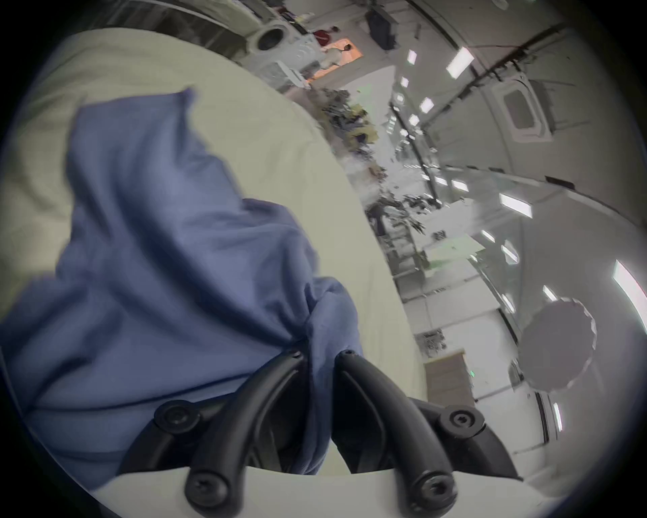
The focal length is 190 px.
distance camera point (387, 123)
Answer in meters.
5.818 meters.
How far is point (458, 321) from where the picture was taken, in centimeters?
247.5 centimeters.
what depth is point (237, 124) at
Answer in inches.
9.3 inches.
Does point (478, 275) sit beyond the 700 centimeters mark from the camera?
No.
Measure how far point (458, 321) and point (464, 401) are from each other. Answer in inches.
80.0 inches.
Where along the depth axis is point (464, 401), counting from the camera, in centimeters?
82.9 centimeters.
